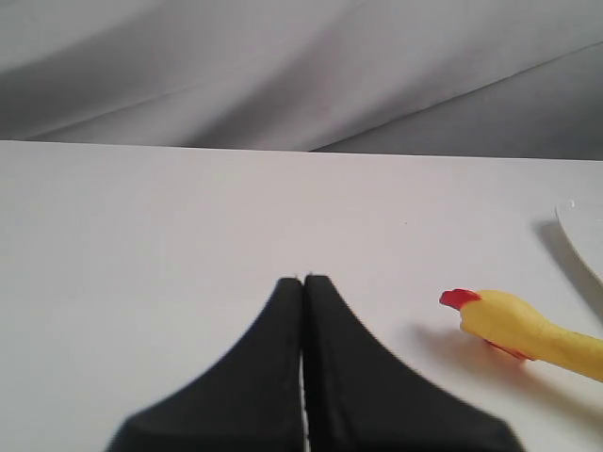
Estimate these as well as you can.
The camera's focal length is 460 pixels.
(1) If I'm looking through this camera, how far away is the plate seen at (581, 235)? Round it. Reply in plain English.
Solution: From where the picture was taken, the plate seen at (581, 235) is about 45 cm away.
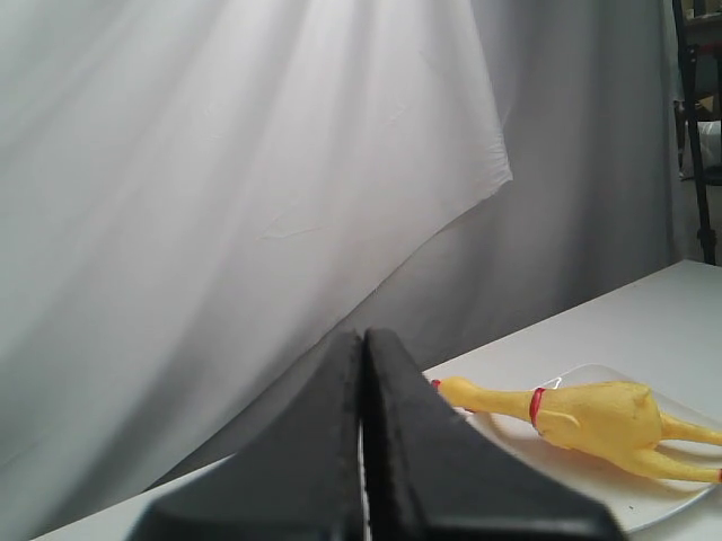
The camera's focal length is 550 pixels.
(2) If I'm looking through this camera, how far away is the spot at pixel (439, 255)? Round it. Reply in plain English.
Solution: From where the picture was taken, the spot at pixel (439, 255) is about 104 cm away.
